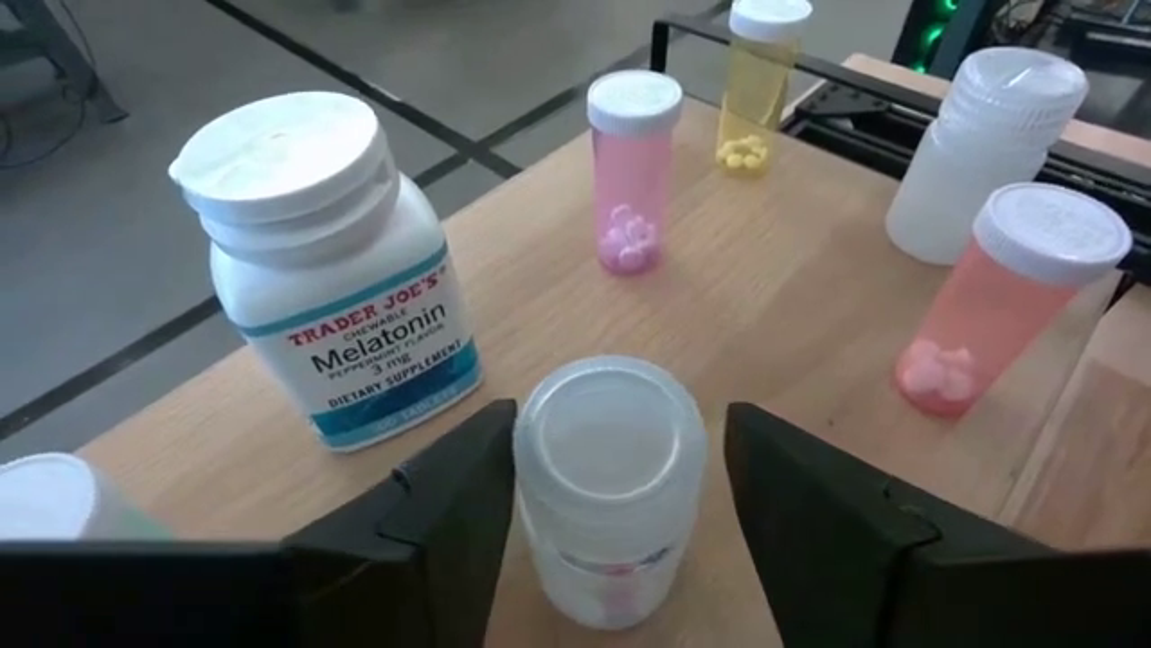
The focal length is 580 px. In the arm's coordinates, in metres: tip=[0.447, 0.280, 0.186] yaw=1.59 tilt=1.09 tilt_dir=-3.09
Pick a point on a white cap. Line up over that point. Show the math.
White cap: pixel (608, 459)
Where the gripper would land: (633, 430)
Gap right in the picture ≈ -0.004 m
Gap up in the picture ≈ -0.010 m
Picture right, in the arm's axes = (cos(yaw), sin(yaw)) = (cos(1.59), sin(1.59)) = (-0.019, 1.000)
Picture up, in the arm's axes = (-sin(yaw), cos(yaw)) = (-1.000, -0.019)
Move = gap right · picture right + gap up · picture up = -0.004 · (-0.019, 1.000) + (-0.010) · (-1.000, -0.019) = (0.010, -0.004) m
Goal = tip + move = (0.447, 0.280) + (0.010, -0.004) = (0.457, 0.276) m
Length of the move = √(0.010² + (-0.004)²) = 0.011 m
Already lined up (within 0.02 m)? 0.011 < 0.02, so yes
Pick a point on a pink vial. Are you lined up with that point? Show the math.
Pink vial: pixel (633, 171)
Where the gripper would land: (633, 430)
Gap right in the picture ≈ 0.006 m
Gap up in the picture ≈ 0.094 m
Picture right, in the arm's axes = (cos(yaw), sin(yaw)) = (cos(1.59), sin(1.59)) = (-0.019, 1.000)
Picture up, in the arm's axes = (-sin(yaw), cos(yaw)) = (-1.000, -0.019)
Move = gap right · picture right + gap up · picture up = 0.006 · (-0.019, 1.000) + 0.094 · (-1.000, -0.019) = (-0.094, 0.004) m
Goal = tip + move = (0.447, 0.280) + (-0.094, 0.004) = (0.353, 0.284) m
Length of the move = √((-0.094)² + 0.004²) = 0.094 m
Lined up (within 0.02 m)? 0.094 ≥ 0.02, so no
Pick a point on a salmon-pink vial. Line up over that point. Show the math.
Salmon-pink vial: pixel (997, 297)
Where the gripper would land: (633, 430)
Gap right in the picture ≈ 0.084 m
Gap up in the picture ≈ 0.032 m
Picture right, in the arm's axes = (cos(yaw), sin(yaw)) = (cos(1.59), sin(1.59)) = (-0.019, 1.000)
Picture up, in the arm's axes = (-sin(yaw), cos(yaw)) = (-1.000, -0.019)
Move = gap right · picture right + gap up · picture up = 0.084 · (-0.019, 1.000) + 0.032 · (-1.000, -0.019) = (-0.034, 0.083) m
Goal = tip + move = (0.447, 0.280) + (-0.034, 0.083) = (0.413, 0.363) m
Length of the move = √((-0.034)² + 0.083²) = 0.090 m
Already lined up (within 0.02 m)? 0.090 ≥ 0.02, so no
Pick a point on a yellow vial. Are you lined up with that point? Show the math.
Yellow vial: pixel (763, 80)
Where the gripper would land: (633, 430)
Gap right in the picture ≈ 0.056 m
Gap up in the picture ≈ 0.148 m
Picture right, in the arm's axes = (cos(yaw), sin(yaw)) = (cos(1.59), sin(1.59)) = (-0.019, 1.000)
Picture up, in the arm's axes = (-sin(yaw), cos(yaw)) = (-1.000, -0.019)
Move = gap right · picture right + gap up · picture up = 0.056 · (-0.019, 1.000) + 0.148 · (-1.000, -0.019) = (-0.149, 0.053) m
Goal = tip + move = (0.447, 0.280) + (-0.149, 0.053) = (0.298, 0.333) m
Length of the move = √((-0.149)² + 0.053²) = 0.158 m
Lined up (within 0.02 m)? 0.158 ≥ 0.02, so no
